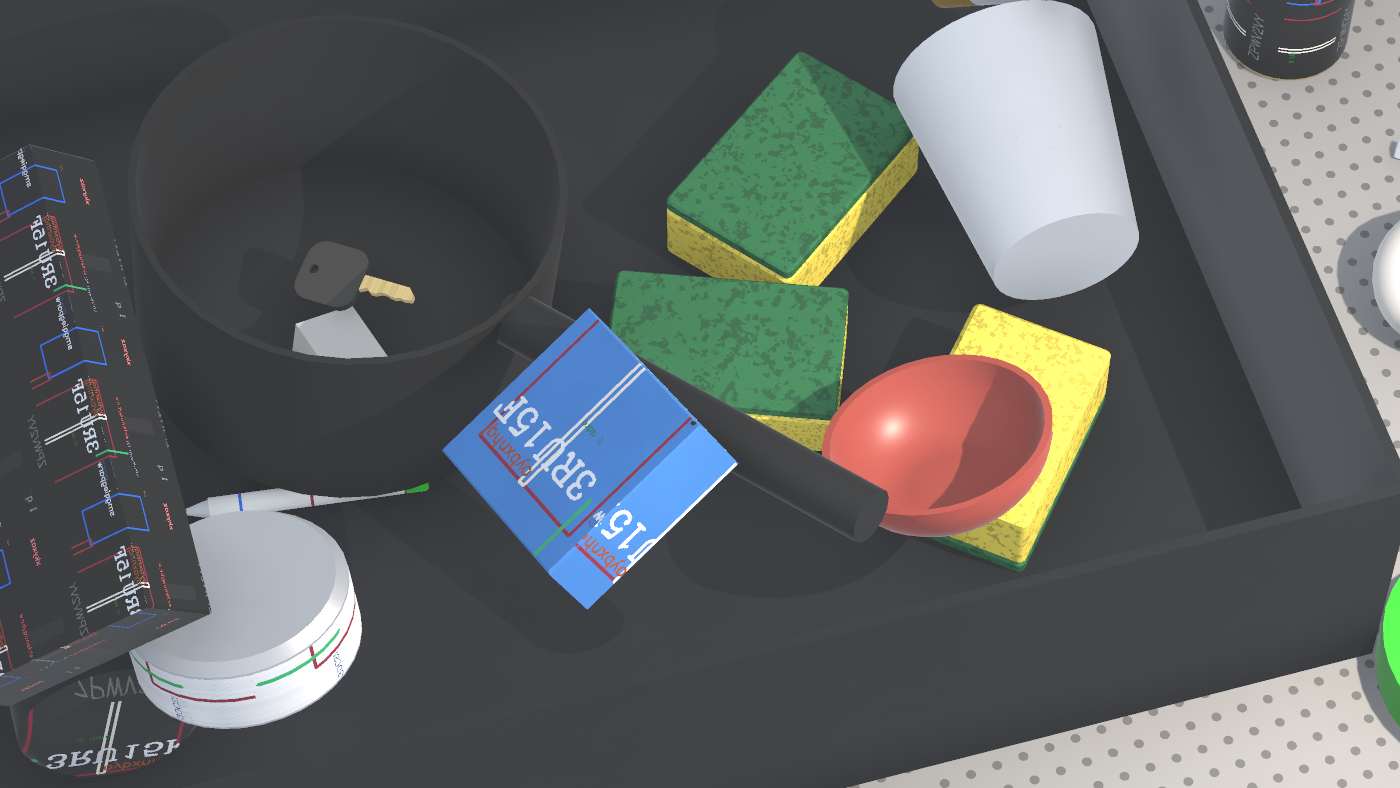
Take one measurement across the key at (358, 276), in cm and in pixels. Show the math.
Physical size ≈ 2.3 cm
Edge pixels: (349, 307), (365, 254)
Size in pixels = sqrt((365 - 349)^2 + (307 - 254)^2) = 55 px
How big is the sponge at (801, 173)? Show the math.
Physical size ≈ 10.2 cm
Edge pixels: (713, 276), (872, 91)
Size in pixels = sqrt((872 - 713)^2 + (276 - 91)^2) = 244 px
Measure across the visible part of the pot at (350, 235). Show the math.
Physical size ≈ 19.2 cm
Edge pixels: (337, 15), (366, 495)
Size in pixels = sqrt((366 - 337)^2 + (495 - 15)^2) = 481 px
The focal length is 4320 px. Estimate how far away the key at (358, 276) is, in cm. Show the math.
Depth = focal length * physical size / size in pixels = 4320 * 2.3 / 55 = 180.7 cm
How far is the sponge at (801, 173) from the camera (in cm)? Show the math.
Depth = focal length * physical size / size in pixels = 4320 * 10.2 / 244 = 180.6 cm
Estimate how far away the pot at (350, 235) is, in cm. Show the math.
Depth = focal length * physical size / size in pixels = 4320 * 19.2 / 481 = 172.4 cm
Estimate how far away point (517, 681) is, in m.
1.671
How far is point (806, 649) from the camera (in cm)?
155.0
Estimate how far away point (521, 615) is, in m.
1.687
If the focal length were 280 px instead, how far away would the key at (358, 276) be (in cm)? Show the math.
Depth = focal length * physical size / size in pixels = 280 * 2.3 / 55 = 11.7 cm
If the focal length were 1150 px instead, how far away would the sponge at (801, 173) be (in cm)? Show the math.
Depth = focal length * physical size / size in pixels = 1150 * 10.2 / 244 = 48.1 cm
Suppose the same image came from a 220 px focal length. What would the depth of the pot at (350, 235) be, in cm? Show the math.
Depth = focal length * physical size / size in pixels = 220 * 19.2 / 481 = 8.8 cm
